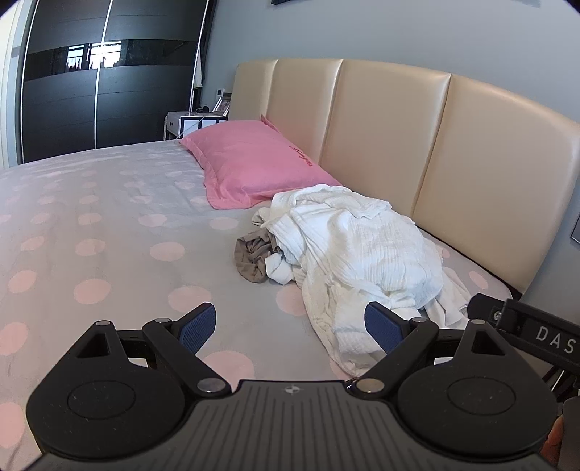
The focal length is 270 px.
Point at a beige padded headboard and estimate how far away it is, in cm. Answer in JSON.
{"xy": [399, 138], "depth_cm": 76.2}
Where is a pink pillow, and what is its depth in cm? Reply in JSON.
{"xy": [254, 163], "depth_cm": 77.0}
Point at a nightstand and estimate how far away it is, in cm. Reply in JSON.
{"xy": [189, 123], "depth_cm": 138.6}
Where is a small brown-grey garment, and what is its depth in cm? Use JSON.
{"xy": [254, 259], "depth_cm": 47.4}
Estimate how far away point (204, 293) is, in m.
0.403
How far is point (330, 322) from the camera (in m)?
0.368
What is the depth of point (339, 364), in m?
0.329
